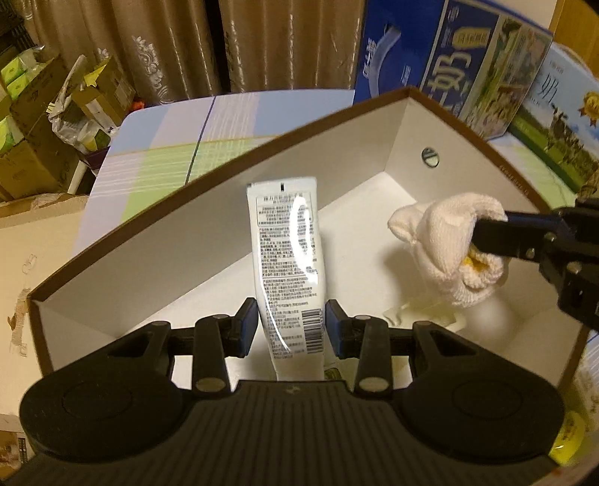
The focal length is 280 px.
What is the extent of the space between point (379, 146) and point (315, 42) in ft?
3.691

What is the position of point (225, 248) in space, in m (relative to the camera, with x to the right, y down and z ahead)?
(-0.054, 0.009, 0.222)

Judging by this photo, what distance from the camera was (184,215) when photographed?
162 millimetres

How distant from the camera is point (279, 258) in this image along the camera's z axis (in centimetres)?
15.6

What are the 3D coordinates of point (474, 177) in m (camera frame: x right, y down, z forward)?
(0.160, -0.053, 0.205)

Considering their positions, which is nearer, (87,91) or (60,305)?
(60,305)

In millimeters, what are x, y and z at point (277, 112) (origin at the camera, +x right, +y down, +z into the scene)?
(-22, -174, 364)

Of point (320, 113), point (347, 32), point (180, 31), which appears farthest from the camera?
point (347, 32)

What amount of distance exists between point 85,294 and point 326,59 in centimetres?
135.4

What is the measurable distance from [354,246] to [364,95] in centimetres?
17.5

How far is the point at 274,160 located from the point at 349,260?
123 millimetres

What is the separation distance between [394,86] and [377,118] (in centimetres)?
5.9

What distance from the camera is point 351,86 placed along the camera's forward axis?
1267mm

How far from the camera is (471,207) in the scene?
124 mm

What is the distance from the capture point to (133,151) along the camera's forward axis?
33.1 centimetres

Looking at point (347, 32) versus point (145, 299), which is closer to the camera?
point (145, 299)

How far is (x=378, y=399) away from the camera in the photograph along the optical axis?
0.056 m

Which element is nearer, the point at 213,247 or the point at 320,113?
the point at 213,247

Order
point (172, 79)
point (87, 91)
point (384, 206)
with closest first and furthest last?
point (384, 206)
point (87, 91)
point (172, 79)

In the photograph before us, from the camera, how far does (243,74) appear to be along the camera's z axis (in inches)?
45.04

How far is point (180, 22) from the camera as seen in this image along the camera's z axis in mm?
863

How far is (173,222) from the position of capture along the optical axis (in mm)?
160

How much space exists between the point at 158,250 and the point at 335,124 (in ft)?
0.493
